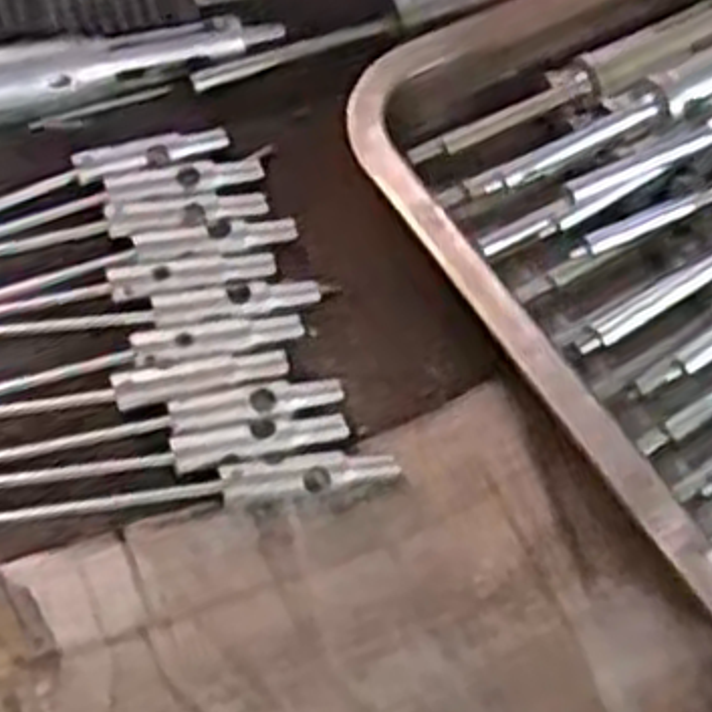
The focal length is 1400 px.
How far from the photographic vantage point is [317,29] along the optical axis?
49.9 centimetres

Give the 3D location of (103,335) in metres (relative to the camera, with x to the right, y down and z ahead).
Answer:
(-0.075, -0.006, 0.431)

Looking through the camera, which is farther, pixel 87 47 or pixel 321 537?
pixel 87 47

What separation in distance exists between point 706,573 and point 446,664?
7.5 cm

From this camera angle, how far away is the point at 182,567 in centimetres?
39.6

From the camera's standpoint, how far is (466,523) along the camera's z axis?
0.406m

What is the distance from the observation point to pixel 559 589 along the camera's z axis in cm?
38.5

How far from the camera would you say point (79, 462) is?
410 mm

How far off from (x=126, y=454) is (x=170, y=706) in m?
0.075

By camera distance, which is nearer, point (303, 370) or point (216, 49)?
point (303, 370)

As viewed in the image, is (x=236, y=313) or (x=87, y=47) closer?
(x=236, y=313)

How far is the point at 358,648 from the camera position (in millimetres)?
385

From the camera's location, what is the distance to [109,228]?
0.454m

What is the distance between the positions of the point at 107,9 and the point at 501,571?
0.765 ft

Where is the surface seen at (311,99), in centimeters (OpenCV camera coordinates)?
(-1.6, -9.1, 49.7)

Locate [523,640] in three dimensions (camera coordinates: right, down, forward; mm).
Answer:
(46, 78, 386)

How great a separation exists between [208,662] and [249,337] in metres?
0.101

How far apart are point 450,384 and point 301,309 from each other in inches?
2.08

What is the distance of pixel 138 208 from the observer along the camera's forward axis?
45.7 cm

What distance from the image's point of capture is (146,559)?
15.64 inches
